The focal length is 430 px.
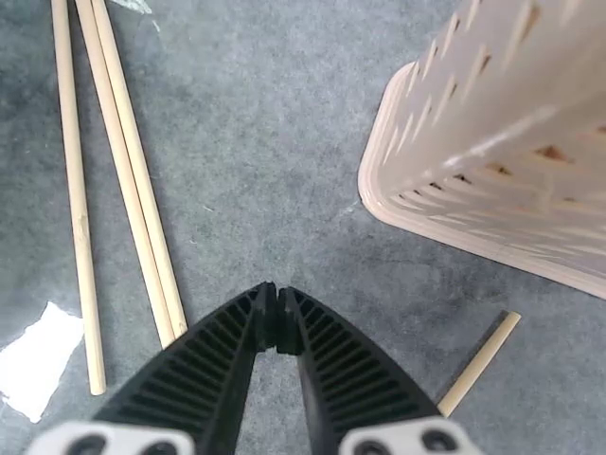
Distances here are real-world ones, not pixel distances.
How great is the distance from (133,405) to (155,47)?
149 mm

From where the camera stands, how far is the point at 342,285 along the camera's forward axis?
182 millimetres

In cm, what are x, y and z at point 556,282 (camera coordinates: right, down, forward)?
(11.2, 2.5, 18.8)

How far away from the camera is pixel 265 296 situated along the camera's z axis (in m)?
0.13

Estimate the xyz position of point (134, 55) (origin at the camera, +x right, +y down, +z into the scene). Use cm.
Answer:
(-6.8, -7.0, 18.0)

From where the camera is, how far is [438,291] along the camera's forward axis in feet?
0.60

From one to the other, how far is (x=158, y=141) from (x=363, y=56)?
94 millimetres

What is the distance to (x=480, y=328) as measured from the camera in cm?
18.5

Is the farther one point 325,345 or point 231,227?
point 231,227

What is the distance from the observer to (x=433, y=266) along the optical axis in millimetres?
185

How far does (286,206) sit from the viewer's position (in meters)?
0.18

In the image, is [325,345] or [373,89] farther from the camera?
[373,89]

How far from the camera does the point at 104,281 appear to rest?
0.570ft

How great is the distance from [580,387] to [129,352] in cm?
19.2

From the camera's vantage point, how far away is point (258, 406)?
0.580 feet

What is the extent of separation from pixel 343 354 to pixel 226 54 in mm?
137

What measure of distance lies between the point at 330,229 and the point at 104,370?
0.351ft

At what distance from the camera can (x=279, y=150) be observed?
18.2 centimetres

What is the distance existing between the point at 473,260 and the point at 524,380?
56 millimetres

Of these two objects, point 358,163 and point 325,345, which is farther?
point 358,163

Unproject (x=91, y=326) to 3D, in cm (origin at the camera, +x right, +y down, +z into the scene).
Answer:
(-8.1, 4.0, 16.8)
